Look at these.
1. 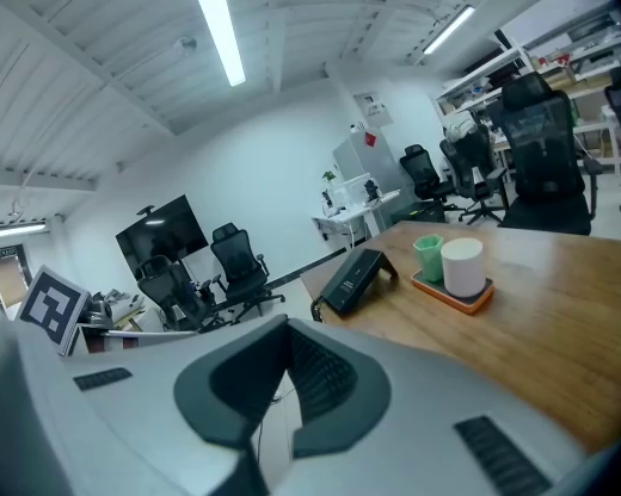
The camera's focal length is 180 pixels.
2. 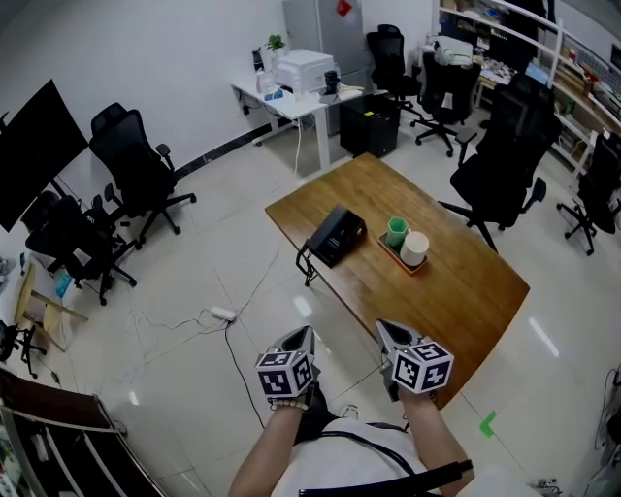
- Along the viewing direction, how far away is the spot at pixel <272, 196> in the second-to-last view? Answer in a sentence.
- I'd say 2.20 meters.
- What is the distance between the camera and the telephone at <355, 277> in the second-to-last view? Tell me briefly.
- Depth: 0.45 meters.
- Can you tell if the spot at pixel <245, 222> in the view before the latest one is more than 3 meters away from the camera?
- no
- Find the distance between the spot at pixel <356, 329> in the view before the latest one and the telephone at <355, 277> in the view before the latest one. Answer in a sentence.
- The distance is about 0.13 meters.
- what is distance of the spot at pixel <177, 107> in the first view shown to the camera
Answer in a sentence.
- It's about 1.45 meters away.
